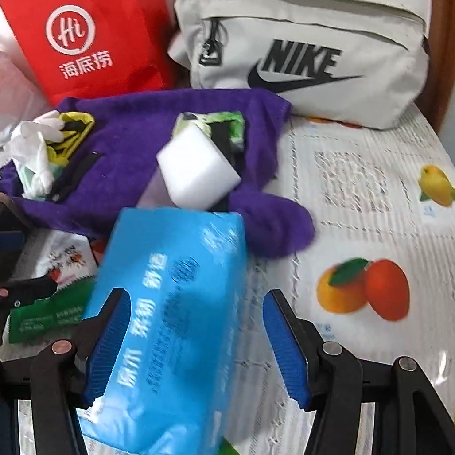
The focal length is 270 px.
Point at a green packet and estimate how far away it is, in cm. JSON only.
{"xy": [64, 307], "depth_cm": 21.2}
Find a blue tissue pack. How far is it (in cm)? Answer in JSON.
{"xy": [180, 263], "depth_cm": 15.4}
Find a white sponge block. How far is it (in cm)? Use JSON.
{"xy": [197, 173], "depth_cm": 19.9}
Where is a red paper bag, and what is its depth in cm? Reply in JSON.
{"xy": [91, 25], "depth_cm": 28.9}
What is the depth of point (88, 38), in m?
0.306
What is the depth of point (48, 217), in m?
0.250
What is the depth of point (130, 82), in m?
0.367
